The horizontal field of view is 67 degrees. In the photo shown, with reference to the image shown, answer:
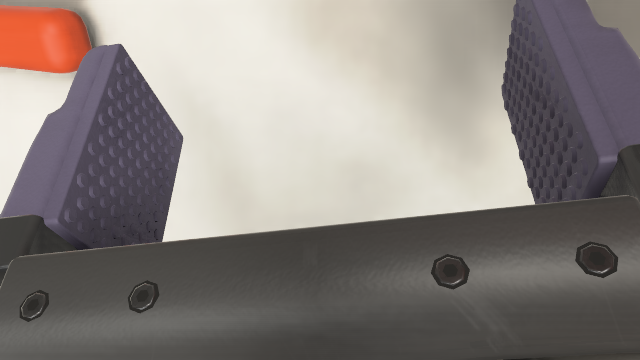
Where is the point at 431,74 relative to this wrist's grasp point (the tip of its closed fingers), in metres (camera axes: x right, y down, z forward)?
(0.041, -0.010, 0.051)

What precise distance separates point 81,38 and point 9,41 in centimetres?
3.4

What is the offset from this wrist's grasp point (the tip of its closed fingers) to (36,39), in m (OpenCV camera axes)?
(-0.131, -0.035, 0.093)

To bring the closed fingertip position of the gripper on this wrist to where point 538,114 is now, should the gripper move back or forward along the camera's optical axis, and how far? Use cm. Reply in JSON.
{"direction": "back", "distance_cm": 2.7}

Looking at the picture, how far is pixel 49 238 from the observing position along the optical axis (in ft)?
0.30

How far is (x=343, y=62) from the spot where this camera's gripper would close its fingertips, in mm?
66

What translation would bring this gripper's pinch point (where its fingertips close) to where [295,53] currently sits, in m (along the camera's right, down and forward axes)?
(-0.011, -0.023, 0.070)

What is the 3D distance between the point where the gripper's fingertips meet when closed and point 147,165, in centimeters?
5.3

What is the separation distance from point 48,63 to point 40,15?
21mm

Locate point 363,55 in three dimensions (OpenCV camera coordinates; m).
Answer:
(0.017, -0.048, 0.187)

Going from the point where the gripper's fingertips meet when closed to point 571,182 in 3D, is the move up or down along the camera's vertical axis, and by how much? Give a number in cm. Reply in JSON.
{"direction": "down", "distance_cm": 3.0}

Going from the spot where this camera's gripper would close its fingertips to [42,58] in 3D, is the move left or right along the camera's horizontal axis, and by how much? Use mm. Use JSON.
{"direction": "left", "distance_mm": 131}

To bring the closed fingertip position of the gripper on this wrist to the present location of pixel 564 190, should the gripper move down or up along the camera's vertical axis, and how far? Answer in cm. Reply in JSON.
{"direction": "down", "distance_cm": 3.2}

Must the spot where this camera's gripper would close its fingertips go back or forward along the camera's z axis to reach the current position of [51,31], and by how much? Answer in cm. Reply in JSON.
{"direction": "forward", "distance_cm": 9.1}

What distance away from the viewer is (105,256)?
75 mm

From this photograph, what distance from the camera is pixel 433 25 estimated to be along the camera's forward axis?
17.1 centimetres

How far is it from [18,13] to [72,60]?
3.2cm

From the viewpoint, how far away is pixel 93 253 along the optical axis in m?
0.08

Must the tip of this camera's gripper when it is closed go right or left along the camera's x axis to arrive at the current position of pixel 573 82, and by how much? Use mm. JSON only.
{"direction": "right", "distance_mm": 44}

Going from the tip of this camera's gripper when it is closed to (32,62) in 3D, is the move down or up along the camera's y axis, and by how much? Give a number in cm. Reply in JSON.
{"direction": "up", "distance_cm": 2.7}
